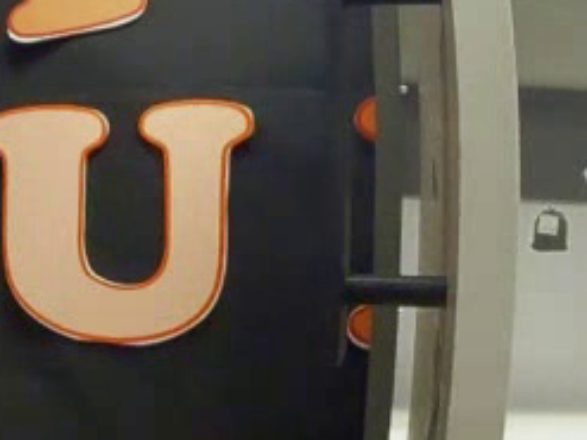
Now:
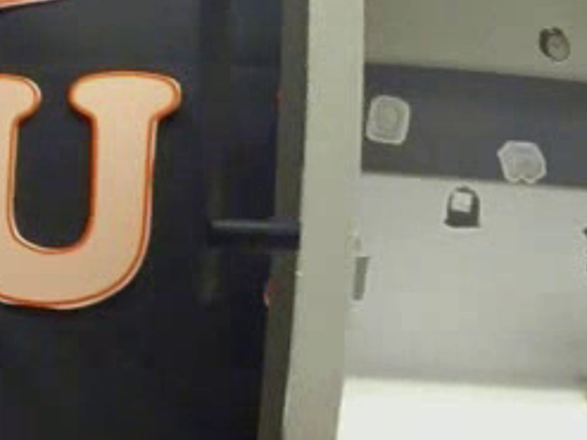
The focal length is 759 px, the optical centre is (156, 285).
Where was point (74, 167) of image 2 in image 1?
[147, 200]
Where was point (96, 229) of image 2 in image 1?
[170, 262]
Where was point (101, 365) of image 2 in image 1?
[179, 401]
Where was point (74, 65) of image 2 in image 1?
[142, 94]
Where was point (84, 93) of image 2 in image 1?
[154, 123]
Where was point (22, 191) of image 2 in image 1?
[93, 225]
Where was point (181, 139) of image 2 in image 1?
[256, 168]
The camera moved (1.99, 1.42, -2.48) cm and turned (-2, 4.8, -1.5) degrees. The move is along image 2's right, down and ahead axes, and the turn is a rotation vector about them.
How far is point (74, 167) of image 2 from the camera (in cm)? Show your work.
In image 1: (147, 200)
Lens distortion: too large to triangulate
Depth ≈ 99.0 cm
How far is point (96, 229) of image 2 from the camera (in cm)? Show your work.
In image 1: (170, 262)
Lens distortion: too large to triangulate
Depth ≈ 99.3 cm
